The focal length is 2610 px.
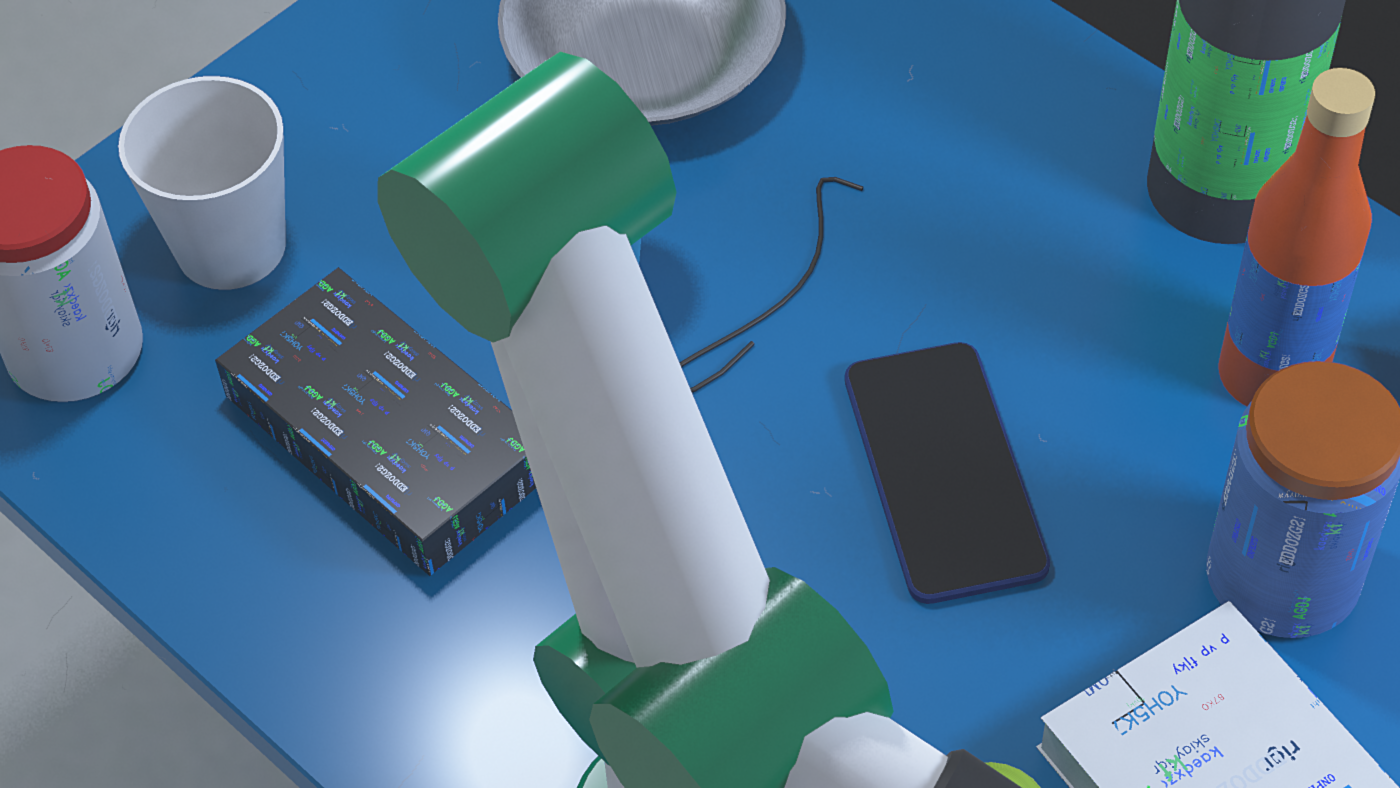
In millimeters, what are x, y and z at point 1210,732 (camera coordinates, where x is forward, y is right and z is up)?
(1294, 253, -168)

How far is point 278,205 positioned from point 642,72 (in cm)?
25.1

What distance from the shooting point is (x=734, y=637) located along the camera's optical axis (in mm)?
918

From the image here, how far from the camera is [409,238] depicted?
95.6 centimetres

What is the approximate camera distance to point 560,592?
1.389 m

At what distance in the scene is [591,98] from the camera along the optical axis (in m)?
0.935

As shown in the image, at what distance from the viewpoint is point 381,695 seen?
135.6 centimetres

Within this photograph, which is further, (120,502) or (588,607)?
(120,502)

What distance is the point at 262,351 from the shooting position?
56.81 inches

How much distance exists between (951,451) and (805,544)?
0.319 ft

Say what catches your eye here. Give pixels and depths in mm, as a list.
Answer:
- bottle (1302,243): 1328 mm
- box (381,419): 1414 mm

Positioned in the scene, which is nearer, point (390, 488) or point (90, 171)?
point (390, 488)

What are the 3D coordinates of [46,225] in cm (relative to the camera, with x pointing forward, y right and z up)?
(136.6, -34.2, 8.8)

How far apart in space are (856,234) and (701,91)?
14.2 cm

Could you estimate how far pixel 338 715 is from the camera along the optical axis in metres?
1.350

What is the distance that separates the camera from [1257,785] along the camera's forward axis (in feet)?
4.189

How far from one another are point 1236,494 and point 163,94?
25.07 inches

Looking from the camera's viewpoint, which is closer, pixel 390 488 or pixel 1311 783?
pixel 1311 783
